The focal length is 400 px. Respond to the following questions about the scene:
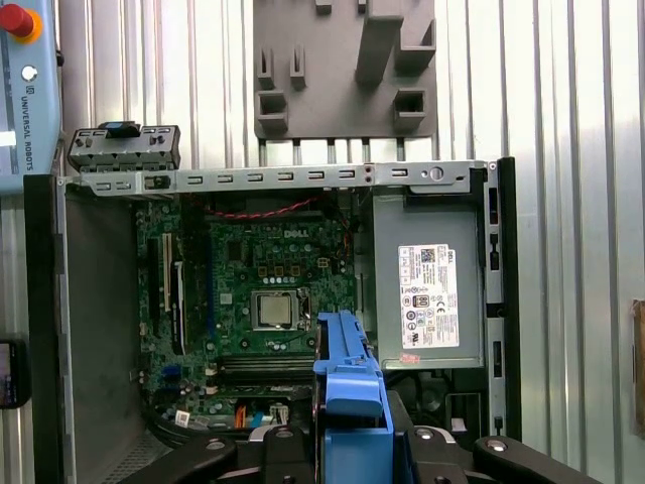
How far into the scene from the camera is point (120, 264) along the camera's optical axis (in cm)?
41.1

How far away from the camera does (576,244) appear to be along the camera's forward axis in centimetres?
45.2

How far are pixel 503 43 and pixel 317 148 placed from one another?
0.807 feet

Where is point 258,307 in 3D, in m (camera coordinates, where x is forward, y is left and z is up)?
(0.437, 0.070, -0.066)

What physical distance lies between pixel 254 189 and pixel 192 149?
21.3 centimetres

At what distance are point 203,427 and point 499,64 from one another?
50.7 cm

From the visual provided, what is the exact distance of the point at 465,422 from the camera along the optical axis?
302mm

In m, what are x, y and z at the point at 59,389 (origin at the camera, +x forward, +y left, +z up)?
(0.293, 0.195, -0.106)

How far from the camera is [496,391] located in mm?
288

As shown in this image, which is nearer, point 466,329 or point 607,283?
point 466,329

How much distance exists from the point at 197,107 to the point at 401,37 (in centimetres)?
24.6

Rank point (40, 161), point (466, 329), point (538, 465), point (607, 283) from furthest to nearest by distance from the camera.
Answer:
point (607, 283) > point (40, 161) > point (466, 329) > point (538, 465)

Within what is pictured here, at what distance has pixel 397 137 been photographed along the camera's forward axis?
45.5 centimetres

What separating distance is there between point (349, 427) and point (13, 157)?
1.579 ft

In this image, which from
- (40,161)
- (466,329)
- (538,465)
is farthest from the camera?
(40,161)

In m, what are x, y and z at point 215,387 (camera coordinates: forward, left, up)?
(0.429, 0.116, -0.152)

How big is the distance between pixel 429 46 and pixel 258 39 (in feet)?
0.625

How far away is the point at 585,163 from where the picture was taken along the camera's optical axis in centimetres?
45.2

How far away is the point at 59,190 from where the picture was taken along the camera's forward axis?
0.295m

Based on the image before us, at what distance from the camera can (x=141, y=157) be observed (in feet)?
1.082

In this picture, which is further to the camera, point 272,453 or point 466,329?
point 466,329

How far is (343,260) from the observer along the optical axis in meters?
0.440

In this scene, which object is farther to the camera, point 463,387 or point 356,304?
point 356,304
